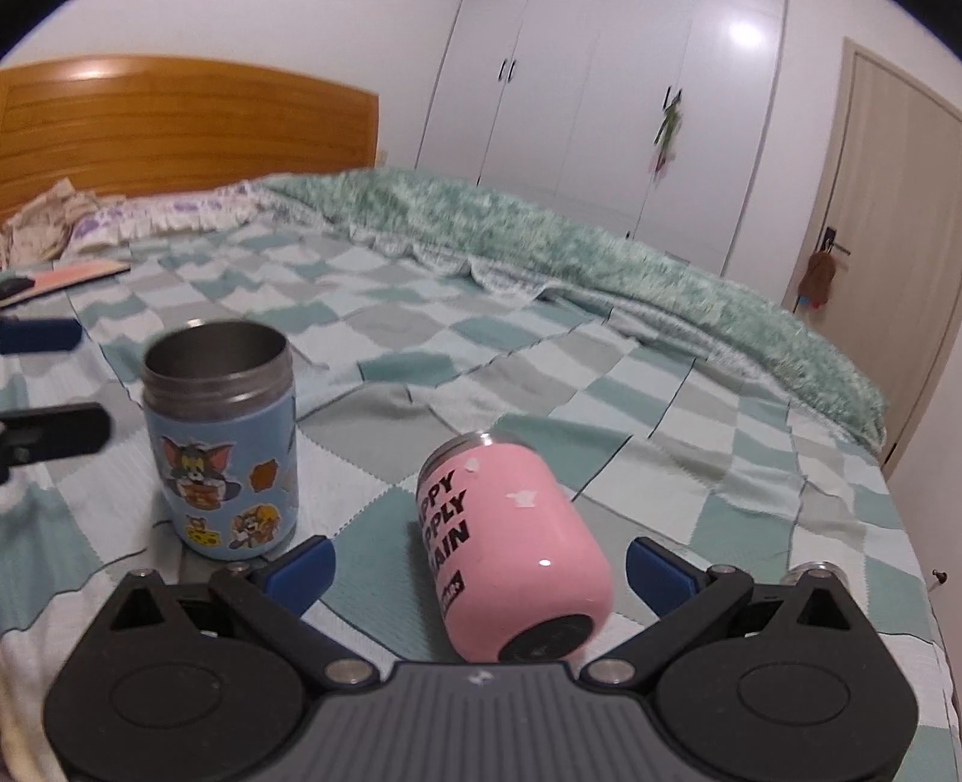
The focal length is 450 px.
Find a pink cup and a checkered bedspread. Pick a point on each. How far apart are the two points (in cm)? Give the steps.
Pink cup: pixel (511, 548), depth ≈ 18.4 cm
Checkered bedspread: pixel (542, 373), depth ≈ 54.9 cm
Difference across the image ≈ 13.7 cm
Depth difference = 54.9 - 18.4 = 36.5 cm
Straight-line distance = √(difference across the image² + depth difference²) = √(13.7² + 36.5²) = 39.0 cm
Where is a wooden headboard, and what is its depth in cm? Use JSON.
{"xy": [181, 127], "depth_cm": 96.7}
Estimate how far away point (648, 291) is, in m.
0.820
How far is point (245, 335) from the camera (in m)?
0.217
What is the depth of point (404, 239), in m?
0.990
